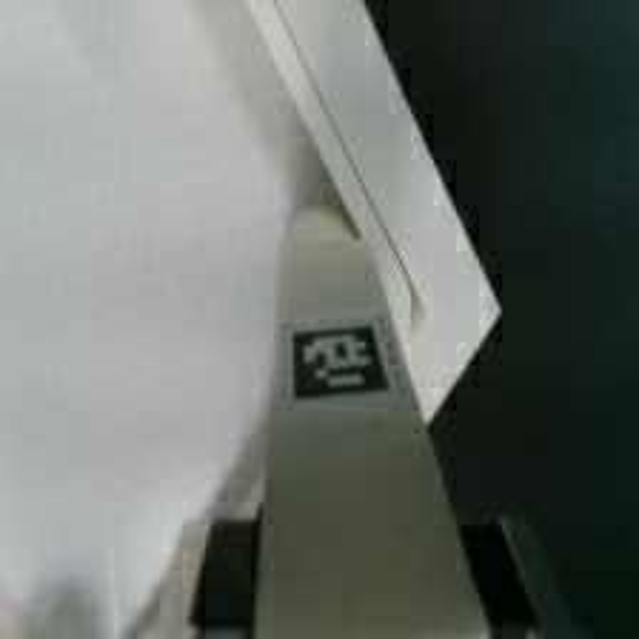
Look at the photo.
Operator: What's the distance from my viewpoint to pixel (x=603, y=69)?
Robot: approximately 7.0 in
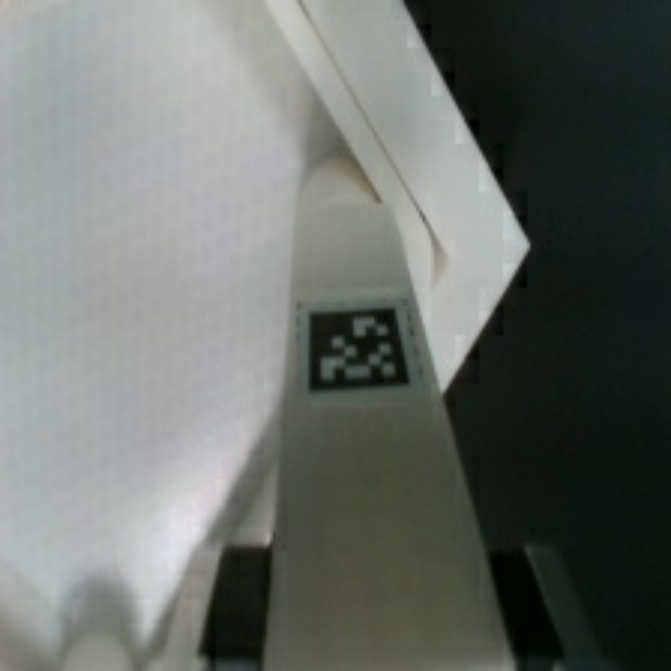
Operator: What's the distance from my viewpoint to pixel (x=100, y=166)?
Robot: approximately 6.7 in
